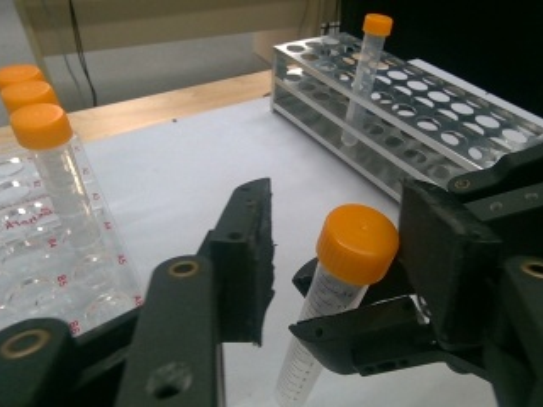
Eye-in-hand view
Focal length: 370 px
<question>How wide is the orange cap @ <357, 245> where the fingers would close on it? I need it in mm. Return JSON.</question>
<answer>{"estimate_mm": 19}</answer>
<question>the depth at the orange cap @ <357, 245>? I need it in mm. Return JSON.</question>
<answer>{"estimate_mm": 94}</answer>
